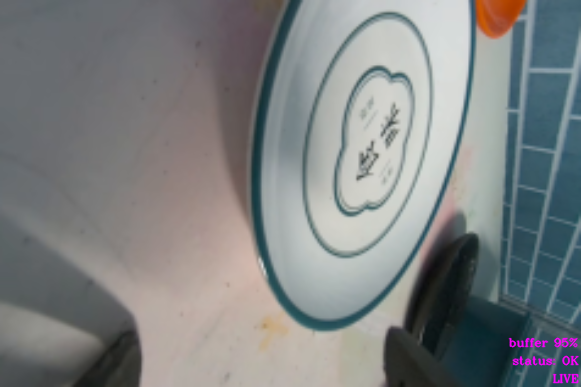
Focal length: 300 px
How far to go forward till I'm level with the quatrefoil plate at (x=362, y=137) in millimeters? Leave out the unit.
78
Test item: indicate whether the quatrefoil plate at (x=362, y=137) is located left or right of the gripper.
right
